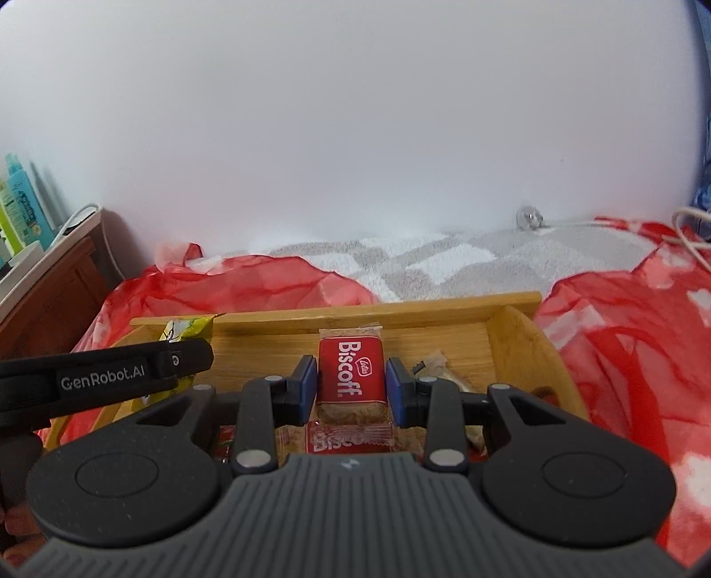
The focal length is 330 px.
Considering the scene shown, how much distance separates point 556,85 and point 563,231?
0.576 feet

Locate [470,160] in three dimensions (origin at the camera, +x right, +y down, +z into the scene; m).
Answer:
(0.135, -0.143, 0.347)

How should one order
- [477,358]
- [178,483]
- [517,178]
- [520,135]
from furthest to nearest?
[517,178] > [520,135] > [477,358] > [178,483]

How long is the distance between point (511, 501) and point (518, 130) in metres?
0.38

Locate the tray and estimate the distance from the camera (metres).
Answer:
(510, 337), 0.189 metres

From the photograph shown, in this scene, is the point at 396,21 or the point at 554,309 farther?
the point at 396,21

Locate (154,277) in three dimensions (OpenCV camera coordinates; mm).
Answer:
(-283, -10, 414)

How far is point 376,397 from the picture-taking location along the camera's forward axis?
0.436ft

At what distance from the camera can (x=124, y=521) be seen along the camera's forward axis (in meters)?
0.03

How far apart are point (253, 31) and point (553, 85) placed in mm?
340

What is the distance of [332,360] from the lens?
14.7 cm

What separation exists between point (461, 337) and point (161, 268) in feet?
1.35

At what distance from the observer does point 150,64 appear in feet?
0.99

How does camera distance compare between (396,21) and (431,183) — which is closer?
(396,21)

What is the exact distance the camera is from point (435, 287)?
28.3cm

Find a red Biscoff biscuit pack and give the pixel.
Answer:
(350,373)

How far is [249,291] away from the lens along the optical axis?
337mm

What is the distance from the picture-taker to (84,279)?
0.39 metres

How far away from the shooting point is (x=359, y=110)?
1.085 ft
